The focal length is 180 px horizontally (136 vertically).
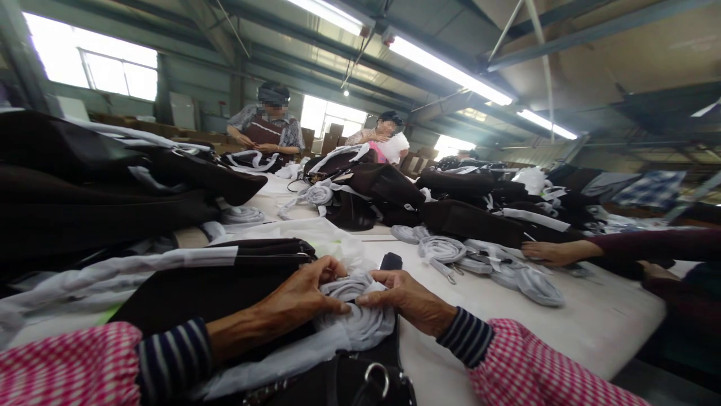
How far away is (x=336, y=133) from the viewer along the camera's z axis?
5125mm

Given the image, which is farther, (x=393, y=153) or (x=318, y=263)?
(x=393, y=153)

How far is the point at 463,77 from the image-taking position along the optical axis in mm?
1131

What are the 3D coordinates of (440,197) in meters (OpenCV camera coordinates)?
(0.407, -0.028, 0.901)

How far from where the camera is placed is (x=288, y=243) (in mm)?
302

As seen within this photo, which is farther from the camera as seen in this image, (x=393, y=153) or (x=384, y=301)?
(x=393, y=153)

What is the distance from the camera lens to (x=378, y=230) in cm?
59.1

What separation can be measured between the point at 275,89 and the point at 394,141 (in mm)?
878

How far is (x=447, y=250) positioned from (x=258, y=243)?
45.2 centimetres

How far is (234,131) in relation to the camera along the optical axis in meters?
1.183

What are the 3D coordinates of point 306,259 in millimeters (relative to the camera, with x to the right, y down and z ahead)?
(-91, 127, 291)

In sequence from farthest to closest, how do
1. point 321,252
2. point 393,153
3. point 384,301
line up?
point 393,153 → point 321,252 → point 384,301

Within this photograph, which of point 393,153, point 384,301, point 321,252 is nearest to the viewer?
point 384,301

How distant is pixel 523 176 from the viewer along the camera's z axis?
1993 millimetres

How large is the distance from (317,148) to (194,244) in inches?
228.42

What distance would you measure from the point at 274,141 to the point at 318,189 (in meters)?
0.988

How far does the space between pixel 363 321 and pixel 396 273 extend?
9.2cm

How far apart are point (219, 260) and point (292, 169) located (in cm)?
92.6

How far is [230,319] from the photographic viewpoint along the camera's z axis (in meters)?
0.167

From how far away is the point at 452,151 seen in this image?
5937 millimetres

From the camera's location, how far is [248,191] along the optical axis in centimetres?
44.1

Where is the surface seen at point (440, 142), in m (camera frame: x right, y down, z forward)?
(2.758, -2.703, 6.133)
